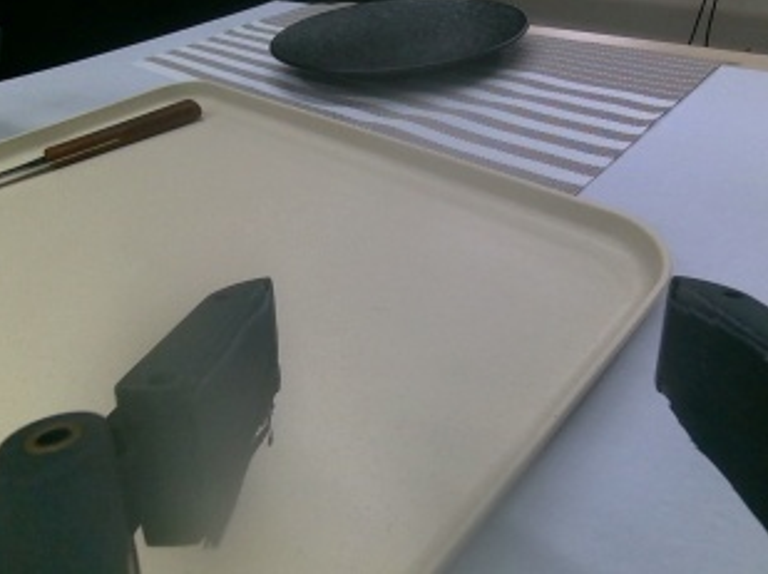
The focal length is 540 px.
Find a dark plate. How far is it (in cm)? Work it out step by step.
Location: (396, 36)
Edge pixels: (272, 52), (526, 20)
Span in the image = sqrt((526 - 272)^2 + (52 - 20)^2) = 256 px
Physical span ≈ 20.1 cm
Distance from the camera = focal length * physical span / span in the image = 540 * 20.1 / 256 = 42.4 cm
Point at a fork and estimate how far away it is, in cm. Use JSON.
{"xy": [180, 113], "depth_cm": 36.0}
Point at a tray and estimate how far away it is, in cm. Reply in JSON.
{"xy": [468, 284], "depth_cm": 21.1}
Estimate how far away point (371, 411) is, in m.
0.168
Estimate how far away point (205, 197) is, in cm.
28.5
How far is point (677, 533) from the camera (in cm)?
13.5
